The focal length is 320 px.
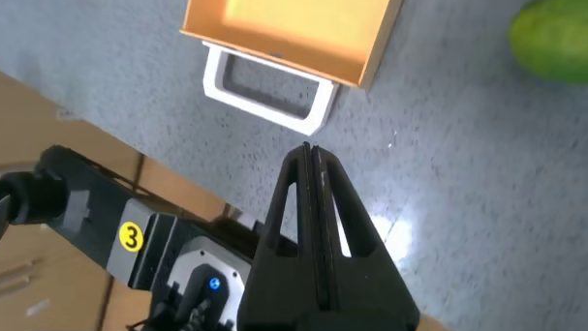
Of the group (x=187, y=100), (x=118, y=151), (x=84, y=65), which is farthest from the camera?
(x=118, y=151)

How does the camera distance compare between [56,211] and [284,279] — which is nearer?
[284,279]

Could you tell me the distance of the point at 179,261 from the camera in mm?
476

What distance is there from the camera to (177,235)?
1.606 ft

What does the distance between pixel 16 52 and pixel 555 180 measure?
2.520 feet

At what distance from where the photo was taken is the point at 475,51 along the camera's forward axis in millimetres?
284

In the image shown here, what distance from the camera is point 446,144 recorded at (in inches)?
11.81

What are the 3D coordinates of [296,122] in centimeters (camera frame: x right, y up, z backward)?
(0.3, 4.3, -31.7)

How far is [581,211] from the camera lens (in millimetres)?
268

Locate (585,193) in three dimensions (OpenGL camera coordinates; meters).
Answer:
(0.243, -0.023, -0.266)

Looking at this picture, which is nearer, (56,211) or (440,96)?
(440,96)

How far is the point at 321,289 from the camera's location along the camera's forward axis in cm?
7.0

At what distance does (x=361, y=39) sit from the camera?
0.317 metres

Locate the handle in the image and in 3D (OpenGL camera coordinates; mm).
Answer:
[266,89], at (-31, 87, -361)

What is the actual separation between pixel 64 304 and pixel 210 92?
163.1 centimetres

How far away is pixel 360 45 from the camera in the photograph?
12.53 inches

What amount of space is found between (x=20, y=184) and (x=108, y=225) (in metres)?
0.144

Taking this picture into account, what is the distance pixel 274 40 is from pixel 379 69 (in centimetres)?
12.0
